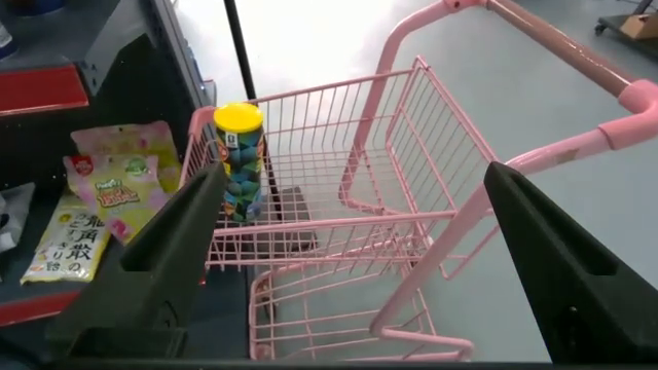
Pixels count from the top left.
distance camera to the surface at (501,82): 7ft
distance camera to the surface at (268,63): 8ft
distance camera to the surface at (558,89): 7ft
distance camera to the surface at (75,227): 2ft
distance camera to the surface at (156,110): 2ft
